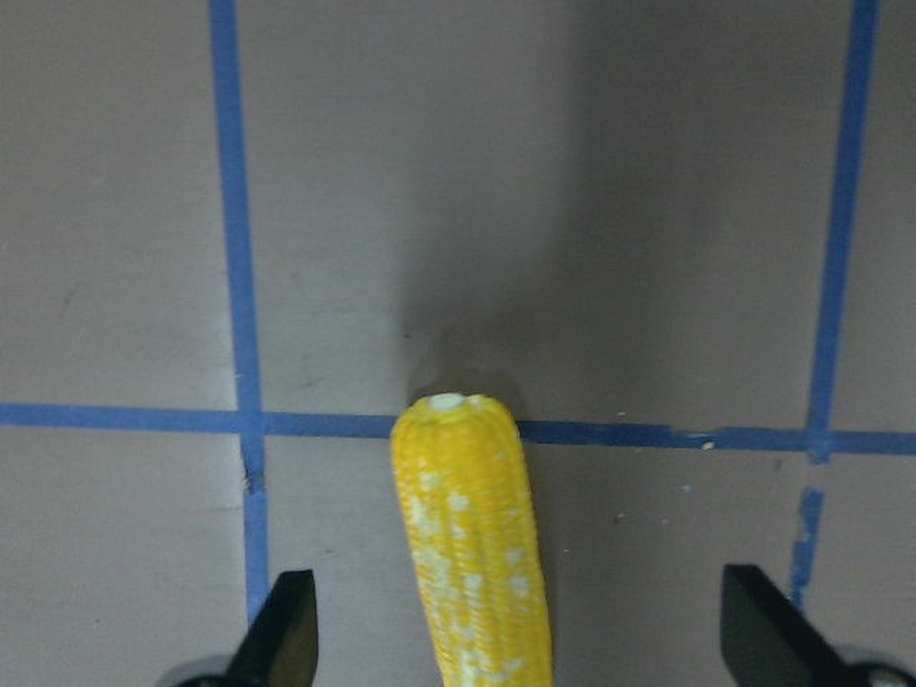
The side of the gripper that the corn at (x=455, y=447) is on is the left.
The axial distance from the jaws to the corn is 7 cm.
